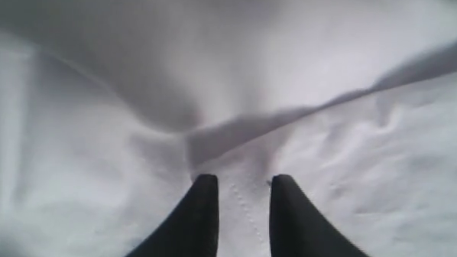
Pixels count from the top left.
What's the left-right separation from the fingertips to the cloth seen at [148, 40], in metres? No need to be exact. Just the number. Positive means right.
-0.03
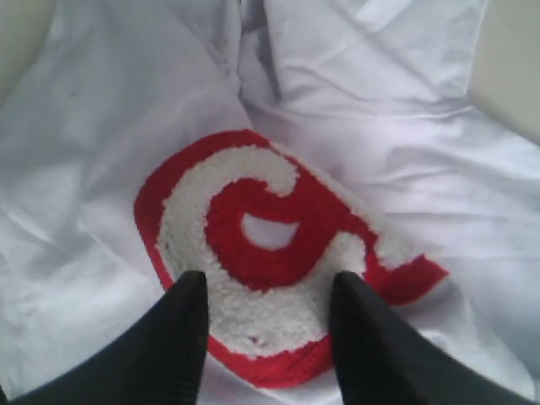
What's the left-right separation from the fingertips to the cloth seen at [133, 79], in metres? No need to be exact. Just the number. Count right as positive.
-0.05
